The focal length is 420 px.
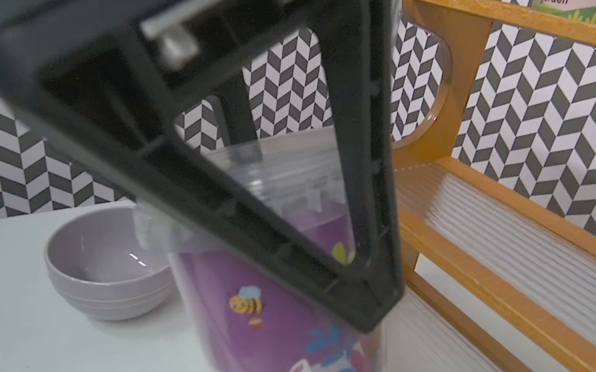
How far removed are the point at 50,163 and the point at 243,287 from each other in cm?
54.2

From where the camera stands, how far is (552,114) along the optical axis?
0.511 metres

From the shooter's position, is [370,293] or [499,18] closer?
[370,293]

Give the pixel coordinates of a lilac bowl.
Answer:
(108, 271)

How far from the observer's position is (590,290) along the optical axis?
26.3 centimetres

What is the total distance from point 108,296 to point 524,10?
0.354m

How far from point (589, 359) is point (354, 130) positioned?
0.186 meters

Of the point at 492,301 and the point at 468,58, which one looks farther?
the point at 468,58

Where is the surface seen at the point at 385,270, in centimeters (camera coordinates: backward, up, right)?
(-10.7, -2.0, 2.3)

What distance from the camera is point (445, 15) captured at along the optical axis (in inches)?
12.20

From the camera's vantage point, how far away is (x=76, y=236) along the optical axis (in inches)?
16.67

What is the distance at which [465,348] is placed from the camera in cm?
40.6

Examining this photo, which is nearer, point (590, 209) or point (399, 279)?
point (399, 279)

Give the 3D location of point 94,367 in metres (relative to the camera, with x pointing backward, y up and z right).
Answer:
(-0.338, -0.139, -0.165)

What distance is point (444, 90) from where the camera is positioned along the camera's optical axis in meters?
0.388

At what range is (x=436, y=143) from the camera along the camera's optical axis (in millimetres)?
404

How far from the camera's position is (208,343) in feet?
0.371

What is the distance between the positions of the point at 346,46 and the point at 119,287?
32.4 cm
